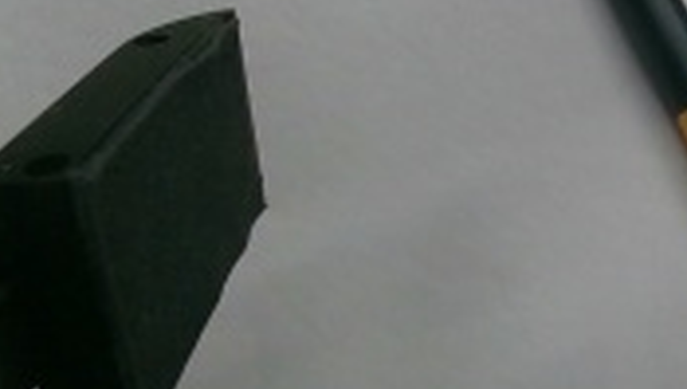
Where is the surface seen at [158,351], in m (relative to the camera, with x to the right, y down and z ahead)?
(-0.017, 0.015, 0.089)

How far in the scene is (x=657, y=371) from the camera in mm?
160

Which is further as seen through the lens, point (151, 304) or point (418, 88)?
point (418, 88)

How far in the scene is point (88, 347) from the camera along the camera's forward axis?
0.08 m

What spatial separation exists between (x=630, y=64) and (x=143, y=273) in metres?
0.12

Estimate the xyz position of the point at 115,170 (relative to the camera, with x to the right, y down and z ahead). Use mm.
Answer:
(-19, -2, 80)

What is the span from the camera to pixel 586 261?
164 millimetres

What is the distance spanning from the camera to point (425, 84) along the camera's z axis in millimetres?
170

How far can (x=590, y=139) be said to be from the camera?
169 mm

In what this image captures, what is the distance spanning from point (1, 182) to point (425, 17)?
112 millimetres

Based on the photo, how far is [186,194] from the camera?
0.09 metres

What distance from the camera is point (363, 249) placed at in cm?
16.2

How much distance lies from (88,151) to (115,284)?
1.2cm

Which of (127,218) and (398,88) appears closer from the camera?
(127,218)

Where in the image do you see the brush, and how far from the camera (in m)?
[649, 5], 0.168 m

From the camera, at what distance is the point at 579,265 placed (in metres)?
0.16
